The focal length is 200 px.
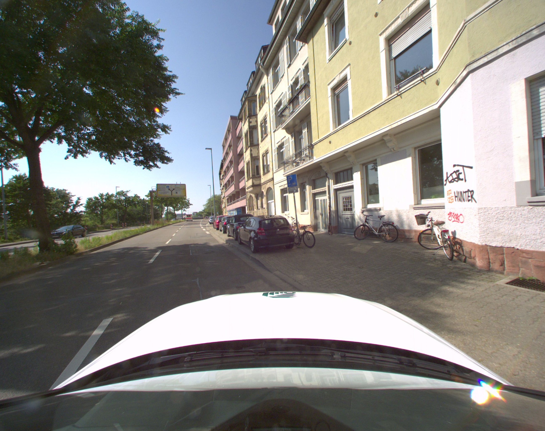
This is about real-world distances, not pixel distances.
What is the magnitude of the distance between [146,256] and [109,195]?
5084cm

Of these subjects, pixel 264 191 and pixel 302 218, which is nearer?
pixel 302 218

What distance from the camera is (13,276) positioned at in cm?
598

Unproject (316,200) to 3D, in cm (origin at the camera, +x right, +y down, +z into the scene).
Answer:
(262, -89, 1320)

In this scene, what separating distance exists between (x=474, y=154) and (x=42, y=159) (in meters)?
15.7

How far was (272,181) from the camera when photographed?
18908 millimetres

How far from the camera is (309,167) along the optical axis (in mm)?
12448

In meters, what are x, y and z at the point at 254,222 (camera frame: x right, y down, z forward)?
(-0.83, 0.31, 7.68)

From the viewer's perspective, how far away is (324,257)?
6529 millimetres

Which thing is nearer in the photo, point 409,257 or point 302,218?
point 409,257

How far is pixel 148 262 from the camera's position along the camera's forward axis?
289 inches

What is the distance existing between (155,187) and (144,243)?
23.7 m

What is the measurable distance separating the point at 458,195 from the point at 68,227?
582 inches

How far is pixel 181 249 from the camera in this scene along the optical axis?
1014 centimetres

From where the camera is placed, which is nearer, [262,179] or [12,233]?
[262,179]

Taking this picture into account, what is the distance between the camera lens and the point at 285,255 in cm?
717

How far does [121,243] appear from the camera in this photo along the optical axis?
46.6 feet

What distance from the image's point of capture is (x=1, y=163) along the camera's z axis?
34.6ft

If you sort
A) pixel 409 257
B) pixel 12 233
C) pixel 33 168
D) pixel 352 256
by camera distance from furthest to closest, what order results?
pixel 12 233
pixel 33 168
pixel 352 256
pixel 409 257

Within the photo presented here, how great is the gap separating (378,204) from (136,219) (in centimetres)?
8629

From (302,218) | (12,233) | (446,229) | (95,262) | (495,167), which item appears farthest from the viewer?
(12,233)

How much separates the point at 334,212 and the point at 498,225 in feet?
24.6

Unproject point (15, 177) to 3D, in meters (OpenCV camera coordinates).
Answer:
(-33.99, -4.66, 26.55)
